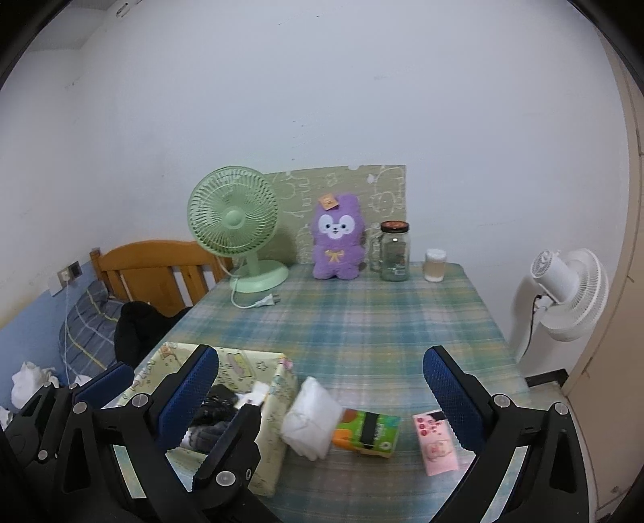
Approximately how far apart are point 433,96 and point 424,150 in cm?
16.5

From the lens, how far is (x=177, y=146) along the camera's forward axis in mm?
645

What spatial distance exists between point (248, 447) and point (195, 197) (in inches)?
20.45

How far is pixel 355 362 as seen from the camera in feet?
1.25

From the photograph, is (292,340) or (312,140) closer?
(292,340)

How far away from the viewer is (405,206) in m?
0.63

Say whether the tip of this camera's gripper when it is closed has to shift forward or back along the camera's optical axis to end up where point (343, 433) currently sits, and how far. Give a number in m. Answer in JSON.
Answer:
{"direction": "forward", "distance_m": 0.117}

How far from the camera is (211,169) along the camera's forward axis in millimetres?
669

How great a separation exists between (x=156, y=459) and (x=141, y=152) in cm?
103.1

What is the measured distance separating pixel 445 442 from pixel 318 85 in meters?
0.78

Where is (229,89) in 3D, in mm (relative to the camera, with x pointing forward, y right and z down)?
(543, -269, -554)

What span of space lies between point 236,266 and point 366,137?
0.57 m

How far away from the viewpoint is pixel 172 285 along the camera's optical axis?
0.89 m

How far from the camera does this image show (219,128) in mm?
604

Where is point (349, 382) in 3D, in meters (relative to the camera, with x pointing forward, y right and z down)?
(0.346, 0.044, 0.159)

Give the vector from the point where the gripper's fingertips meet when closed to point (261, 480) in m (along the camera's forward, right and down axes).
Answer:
(0.037, -0.056, 0.152)

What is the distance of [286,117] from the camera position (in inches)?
22.50

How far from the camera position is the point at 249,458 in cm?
8.0

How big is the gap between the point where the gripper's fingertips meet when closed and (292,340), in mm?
333

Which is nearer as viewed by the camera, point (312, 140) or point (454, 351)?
point (454, 351)

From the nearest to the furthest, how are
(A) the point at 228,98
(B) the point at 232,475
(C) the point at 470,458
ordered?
1. (B) the point at 232,475
2. (C) the point at 470,458
3. (A) the point at 228,98

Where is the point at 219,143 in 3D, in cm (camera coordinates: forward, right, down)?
(62.6, -30.3, -40.3)

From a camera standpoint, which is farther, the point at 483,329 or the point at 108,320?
the point at 108,320

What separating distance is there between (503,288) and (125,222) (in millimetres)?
1494

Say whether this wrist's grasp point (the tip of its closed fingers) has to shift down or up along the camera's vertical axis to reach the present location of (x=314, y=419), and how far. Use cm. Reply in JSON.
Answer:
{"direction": "down", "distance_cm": 12.0}

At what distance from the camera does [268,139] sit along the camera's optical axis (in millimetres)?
608

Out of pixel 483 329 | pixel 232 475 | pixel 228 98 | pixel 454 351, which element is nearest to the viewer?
pixel 232 475
